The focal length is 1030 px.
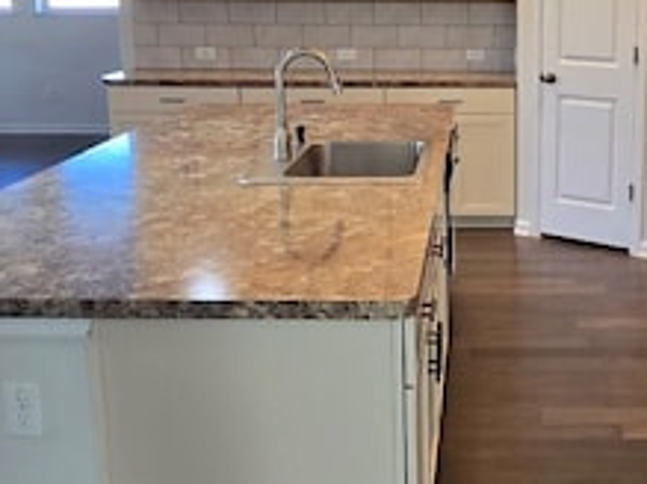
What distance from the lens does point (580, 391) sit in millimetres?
3669

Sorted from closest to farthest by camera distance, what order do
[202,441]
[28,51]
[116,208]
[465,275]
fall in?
[202,441], [116,208], [465,275], [28,51]

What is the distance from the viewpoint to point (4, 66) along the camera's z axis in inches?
403

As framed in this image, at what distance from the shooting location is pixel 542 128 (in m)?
5.73

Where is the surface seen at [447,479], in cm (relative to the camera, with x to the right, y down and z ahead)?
(38, 71, 310)

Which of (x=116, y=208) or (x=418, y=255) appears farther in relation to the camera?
(x=116, y=208)

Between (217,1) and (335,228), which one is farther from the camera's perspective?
(217,1)

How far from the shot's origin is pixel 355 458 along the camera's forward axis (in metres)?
2.08

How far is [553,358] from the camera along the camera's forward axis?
3.99m

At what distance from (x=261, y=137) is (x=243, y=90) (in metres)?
2.41

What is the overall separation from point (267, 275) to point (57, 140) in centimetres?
830

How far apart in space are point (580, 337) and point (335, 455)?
235cm

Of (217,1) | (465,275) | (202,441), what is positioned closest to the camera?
(202,441)

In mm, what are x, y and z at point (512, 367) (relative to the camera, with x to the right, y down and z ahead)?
(729, 483, 3914)

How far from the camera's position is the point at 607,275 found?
16.5ft

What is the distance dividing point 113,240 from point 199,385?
1.59ft

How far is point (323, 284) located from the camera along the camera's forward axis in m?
2.03

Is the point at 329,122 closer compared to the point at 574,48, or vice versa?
the point at 329,122

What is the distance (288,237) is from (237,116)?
2220 mm

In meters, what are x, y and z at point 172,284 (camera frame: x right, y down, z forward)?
(-0.28, 0.08, 2.08)

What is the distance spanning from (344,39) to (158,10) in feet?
3.86

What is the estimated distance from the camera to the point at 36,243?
2410 mm

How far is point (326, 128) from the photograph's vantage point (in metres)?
3.98
